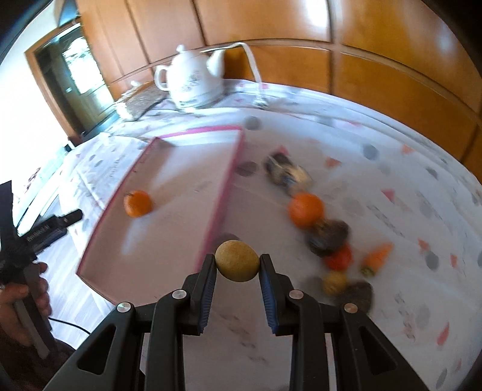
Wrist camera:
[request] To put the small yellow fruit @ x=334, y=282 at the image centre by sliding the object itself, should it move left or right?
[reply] left
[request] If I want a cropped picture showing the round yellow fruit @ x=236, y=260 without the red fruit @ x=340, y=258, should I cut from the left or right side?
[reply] right
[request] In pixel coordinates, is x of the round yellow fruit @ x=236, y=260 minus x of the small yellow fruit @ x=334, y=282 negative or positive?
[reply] negative
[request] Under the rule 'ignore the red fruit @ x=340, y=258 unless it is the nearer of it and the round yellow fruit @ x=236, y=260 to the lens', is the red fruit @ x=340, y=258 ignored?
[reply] yes
